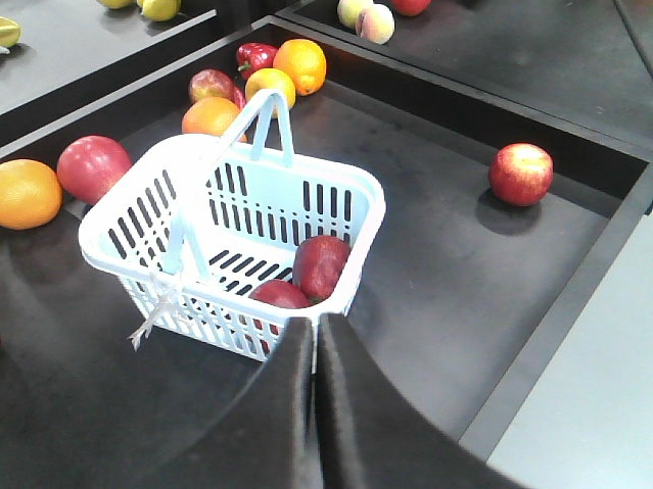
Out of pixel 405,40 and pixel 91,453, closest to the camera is pixel 91,453.
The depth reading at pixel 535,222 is 0.67 m.
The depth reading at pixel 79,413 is 0.52 m.
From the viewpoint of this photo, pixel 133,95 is 0.80 m away.
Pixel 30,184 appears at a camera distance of 0.64 m.
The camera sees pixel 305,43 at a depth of 0.85 m.
